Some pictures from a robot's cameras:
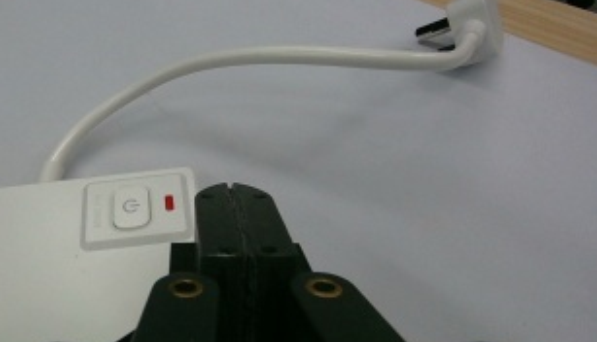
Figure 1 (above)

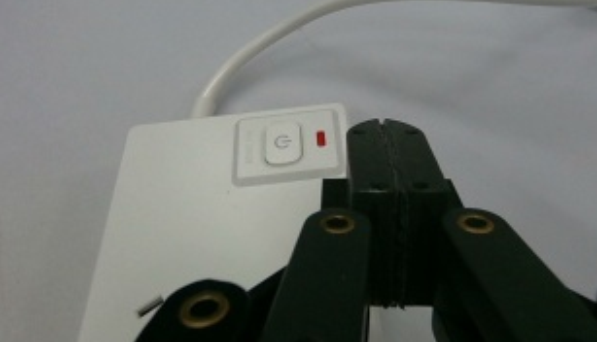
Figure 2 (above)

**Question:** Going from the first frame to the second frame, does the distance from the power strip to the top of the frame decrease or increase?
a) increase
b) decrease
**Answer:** b

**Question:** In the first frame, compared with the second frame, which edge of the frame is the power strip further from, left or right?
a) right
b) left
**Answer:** a

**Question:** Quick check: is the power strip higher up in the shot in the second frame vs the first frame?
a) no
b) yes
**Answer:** b

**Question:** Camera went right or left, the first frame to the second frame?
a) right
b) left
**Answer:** b

